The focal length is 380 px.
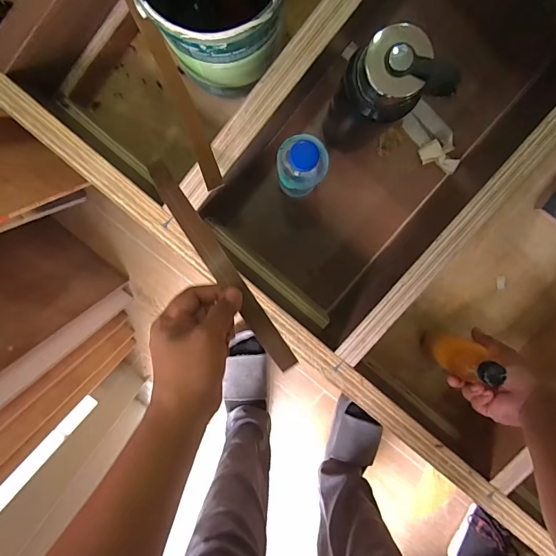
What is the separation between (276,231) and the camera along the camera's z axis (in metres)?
0.645

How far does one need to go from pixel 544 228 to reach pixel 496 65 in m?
0.266

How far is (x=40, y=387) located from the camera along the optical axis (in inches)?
23.18

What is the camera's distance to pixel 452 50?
59.6cm

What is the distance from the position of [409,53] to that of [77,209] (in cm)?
71.9

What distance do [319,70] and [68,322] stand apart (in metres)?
0.582

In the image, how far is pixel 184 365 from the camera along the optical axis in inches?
12.43

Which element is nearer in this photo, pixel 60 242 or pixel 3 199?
pixel 3 199

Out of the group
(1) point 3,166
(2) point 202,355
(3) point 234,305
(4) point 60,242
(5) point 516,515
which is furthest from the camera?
(4) point 60,242

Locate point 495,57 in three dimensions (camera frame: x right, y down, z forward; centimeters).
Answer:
(33.0, -33.4, 57.9)

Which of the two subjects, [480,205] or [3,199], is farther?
[3,199]

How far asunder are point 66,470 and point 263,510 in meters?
0.317

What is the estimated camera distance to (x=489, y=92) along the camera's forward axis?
0.598 meters

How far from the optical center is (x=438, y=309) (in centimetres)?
65.5

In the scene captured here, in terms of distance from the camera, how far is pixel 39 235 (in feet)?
2.339

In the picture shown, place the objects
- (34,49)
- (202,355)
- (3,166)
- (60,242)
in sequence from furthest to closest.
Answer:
1. (60,242)
2. (3,166)
3. (34,49)
4. (202,355)

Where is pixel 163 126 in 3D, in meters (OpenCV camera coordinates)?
(-0.184, -0.243, 0.612)

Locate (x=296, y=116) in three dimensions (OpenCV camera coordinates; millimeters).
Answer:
(29, -258, 607)

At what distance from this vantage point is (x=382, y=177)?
24.60 inches

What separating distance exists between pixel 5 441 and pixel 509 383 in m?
0.686

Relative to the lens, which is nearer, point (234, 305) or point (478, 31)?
point (234, 305)

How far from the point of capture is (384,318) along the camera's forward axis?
20.20 inches

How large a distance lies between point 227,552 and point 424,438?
314mm
